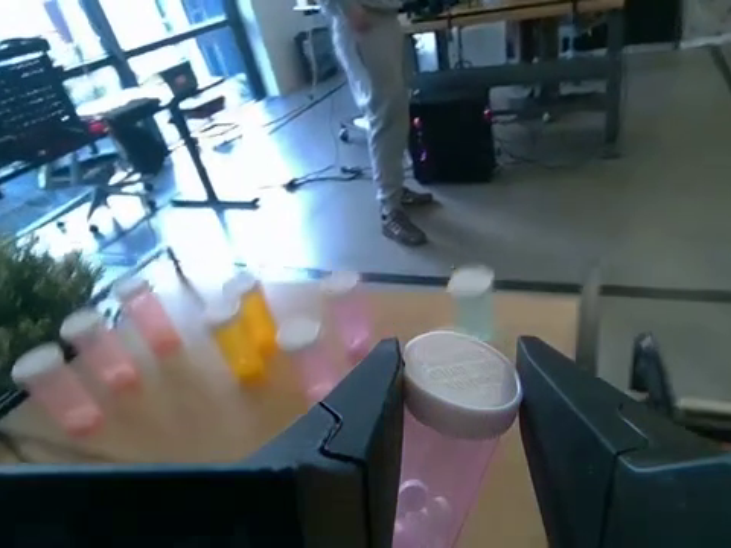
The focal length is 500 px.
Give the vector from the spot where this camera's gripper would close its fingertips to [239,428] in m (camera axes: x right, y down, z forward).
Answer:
(-0.103, 0.083, 0.226)

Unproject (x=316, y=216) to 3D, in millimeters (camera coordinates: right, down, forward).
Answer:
(-280, -332, 2920)

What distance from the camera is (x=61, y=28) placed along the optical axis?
12.157 ft

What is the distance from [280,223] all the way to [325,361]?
2699mm

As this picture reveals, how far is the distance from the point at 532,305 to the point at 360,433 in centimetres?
32.7

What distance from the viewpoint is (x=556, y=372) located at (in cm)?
8.4

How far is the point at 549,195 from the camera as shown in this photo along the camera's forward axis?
2.524 meters

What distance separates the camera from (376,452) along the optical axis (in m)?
0.064

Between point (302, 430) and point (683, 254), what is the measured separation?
2234mm

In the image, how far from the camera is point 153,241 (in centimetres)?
310.1

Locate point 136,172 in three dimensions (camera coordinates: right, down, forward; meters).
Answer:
(-1.632, -0.726, 3.704)

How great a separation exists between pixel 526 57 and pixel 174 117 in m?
2.084

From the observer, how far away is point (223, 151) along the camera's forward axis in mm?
4227

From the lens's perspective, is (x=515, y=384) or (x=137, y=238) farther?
(x=137, y=238)

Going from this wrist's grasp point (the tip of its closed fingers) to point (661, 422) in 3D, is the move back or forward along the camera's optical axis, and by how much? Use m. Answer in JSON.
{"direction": "back", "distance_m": 0.043}

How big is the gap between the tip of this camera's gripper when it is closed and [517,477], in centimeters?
32.2

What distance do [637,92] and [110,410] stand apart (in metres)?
4.075

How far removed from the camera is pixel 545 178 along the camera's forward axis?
2678 millimetres

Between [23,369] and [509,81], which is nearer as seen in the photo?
[23,369]

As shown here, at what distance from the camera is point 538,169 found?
2.804 meters

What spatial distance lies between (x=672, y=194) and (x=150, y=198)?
10.938 feet

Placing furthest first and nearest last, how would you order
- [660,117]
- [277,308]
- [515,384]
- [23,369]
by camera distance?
[660,117], [277,308], [23,369], [515,384]

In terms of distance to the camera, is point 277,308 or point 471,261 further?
point 471,261

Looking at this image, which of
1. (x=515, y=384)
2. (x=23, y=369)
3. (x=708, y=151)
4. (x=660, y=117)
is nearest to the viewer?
(x=515, y=384)

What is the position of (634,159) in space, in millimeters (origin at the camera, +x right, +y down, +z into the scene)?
(1521, -652, 2649)

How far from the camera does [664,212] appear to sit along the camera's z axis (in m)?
2.152

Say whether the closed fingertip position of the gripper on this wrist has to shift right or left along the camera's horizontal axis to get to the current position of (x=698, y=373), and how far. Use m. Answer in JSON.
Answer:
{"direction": "right", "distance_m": 0.997}
